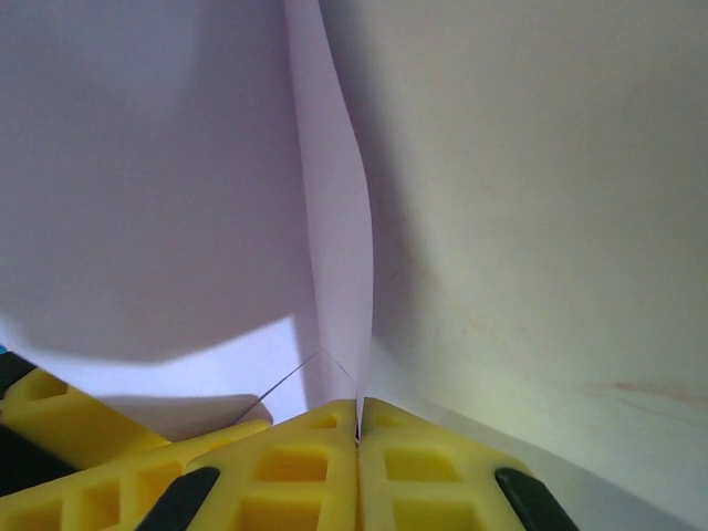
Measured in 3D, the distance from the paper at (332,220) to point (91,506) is 7.7 cm.
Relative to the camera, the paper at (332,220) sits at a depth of 8.4 cm.
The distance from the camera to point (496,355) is 7.0 cm.
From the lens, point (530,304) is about 6.1 cm away.
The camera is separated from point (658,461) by 5.5 cm.
